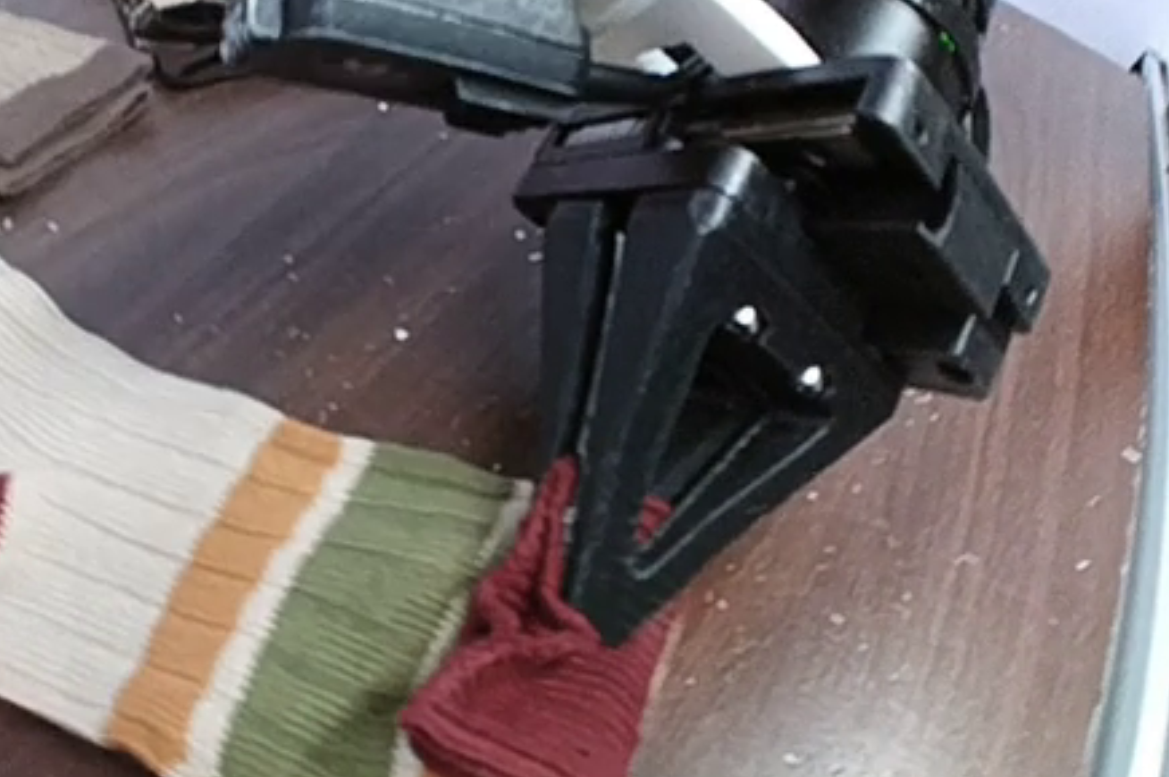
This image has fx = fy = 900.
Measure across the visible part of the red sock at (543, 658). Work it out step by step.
Real size ≈ 3.6 cm
Edge pixels: (471, 615), (641, 717)
Apparent size = sqrt((641 - 471)^2 + (717 - 615)^2) = 198 px
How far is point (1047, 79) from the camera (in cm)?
42.2
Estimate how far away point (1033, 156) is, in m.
0.35
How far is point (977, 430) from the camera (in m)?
0.23
